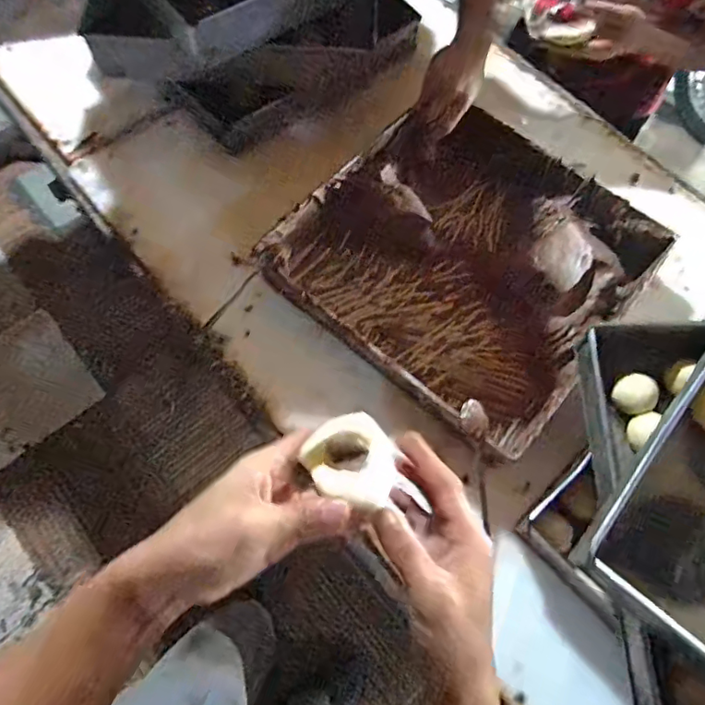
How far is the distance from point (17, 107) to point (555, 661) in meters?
1.100

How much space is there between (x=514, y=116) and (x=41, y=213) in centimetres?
165.4

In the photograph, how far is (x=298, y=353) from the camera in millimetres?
742

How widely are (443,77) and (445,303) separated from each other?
1.005 feet

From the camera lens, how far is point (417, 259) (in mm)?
774

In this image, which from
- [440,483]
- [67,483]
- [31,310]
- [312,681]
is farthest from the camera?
[31,310]

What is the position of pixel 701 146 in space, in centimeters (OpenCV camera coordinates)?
(130.0, -76.7, 198.3)

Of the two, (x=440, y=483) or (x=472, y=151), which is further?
(x=472, y=151)

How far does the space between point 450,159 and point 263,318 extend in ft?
1.262

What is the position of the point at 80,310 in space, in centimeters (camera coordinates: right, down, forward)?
(-88.4, -13.7, 173.4)

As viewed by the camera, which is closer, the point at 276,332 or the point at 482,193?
the point at 276,332

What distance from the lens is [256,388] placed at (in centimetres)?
70.9

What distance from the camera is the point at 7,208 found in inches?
76.71

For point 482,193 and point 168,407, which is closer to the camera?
point 482,193

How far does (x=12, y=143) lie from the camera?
1.948m

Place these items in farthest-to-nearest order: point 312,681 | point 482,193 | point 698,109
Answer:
point 698,109 → point 312,681 → point 482,193

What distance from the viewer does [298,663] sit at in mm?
1342

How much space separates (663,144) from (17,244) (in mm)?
2422

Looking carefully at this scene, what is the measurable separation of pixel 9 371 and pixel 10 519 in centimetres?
45.5

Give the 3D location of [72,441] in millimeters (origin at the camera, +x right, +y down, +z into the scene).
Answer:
(-844, 269, 1607)

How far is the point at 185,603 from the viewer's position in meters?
0.358

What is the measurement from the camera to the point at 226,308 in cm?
70.7

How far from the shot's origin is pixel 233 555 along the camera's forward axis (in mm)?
335
